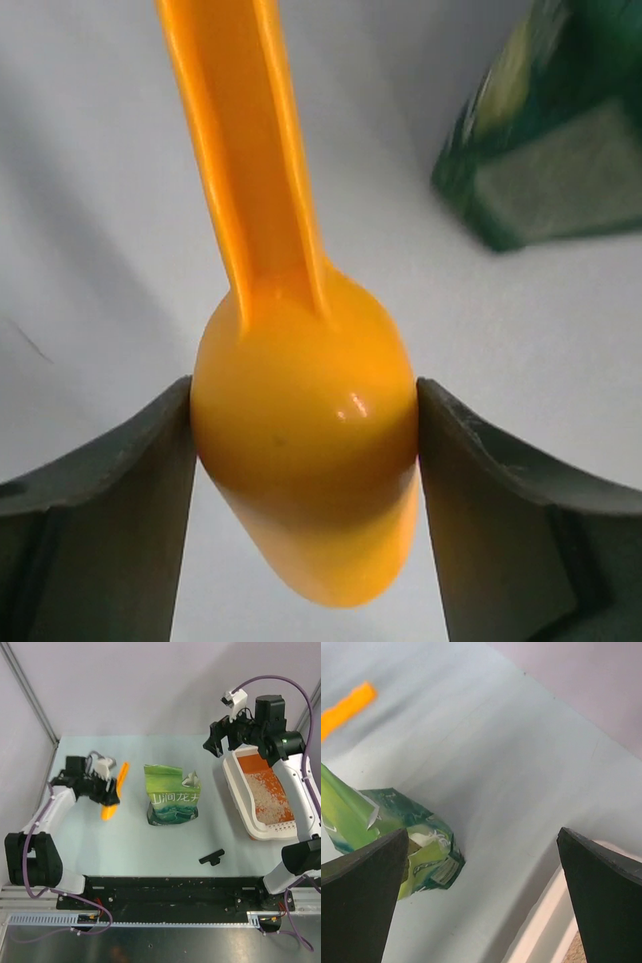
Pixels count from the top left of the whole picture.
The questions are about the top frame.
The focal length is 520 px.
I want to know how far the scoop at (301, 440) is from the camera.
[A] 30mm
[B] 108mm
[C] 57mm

B

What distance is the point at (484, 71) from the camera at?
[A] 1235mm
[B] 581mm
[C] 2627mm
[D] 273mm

D

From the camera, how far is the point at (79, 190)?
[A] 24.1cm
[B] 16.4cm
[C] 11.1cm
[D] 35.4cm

A

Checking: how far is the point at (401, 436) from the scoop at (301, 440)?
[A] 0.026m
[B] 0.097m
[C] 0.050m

A

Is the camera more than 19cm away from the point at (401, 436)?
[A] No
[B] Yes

A

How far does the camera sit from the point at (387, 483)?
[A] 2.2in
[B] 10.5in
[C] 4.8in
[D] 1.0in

C

